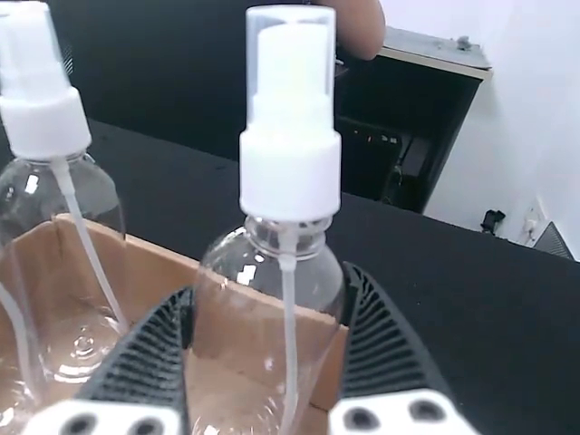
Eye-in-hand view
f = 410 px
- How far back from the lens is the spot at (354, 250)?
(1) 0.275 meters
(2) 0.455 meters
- 1
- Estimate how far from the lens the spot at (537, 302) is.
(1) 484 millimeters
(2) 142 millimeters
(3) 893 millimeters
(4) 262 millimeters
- 4
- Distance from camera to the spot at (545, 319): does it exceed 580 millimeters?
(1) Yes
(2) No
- 2
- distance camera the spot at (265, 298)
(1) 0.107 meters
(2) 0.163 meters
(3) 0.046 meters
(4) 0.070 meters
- 1
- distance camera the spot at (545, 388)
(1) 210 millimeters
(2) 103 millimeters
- 1
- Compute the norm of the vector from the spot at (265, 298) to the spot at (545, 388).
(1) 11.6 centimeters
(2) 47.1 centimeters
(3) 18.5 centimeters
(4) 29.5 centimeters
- 3
